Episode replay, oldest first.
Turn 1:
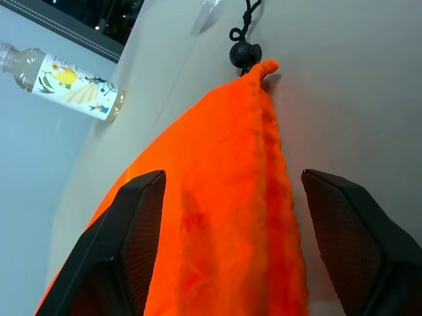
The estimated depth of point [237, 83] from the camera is 5 inches.
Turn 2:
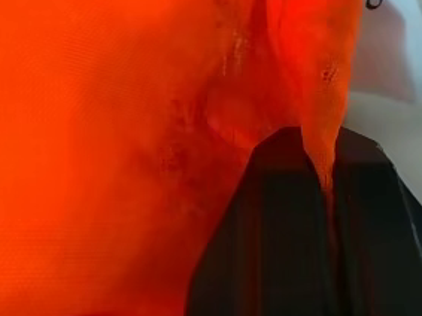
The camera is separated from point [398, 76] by 5 inches.
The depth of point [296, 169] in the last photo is 3 inches.
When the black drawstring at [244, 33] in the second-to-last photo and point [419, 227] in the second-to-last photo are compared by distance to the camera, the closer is point [419, 227] in the second-to-last photo.
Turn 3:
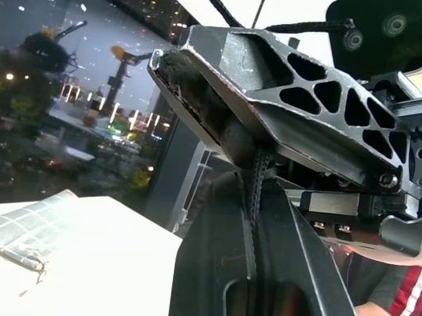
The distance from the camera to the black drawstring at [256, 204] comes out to 3 inches.
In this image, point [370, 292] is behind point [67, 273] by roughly 19 inches.
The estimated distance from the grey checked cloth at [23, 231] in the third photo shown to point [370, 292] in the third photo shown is 36 inches.
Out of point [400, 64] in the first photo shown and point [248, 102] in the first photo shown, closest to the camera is point [400, 64] in the first photo shown.
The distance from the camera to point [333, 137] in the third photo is 3 inches.
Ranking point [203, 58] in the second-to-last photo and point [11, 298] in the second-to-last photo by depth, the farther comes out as point [203, 58] in the second-to-last photo.
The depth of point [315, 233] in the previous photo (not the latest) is 3 inches.
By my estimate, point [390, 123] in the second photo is 5 inches from the camera.
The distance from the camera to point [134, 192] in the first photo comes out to 3 inches.
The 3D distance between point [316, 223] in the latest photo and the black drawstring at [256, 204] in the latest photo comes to 2 inches.
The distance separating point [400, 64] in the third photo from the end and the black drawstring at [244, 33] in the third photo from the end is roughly 4 inches.
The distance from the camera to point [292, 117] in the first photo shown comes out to 5 inches.
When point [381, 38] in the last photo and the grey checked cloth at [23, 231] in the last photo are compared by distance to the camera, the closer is point [381, 38] in the last photo.
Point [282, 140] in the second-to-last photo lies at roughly 3 inches from the camera.
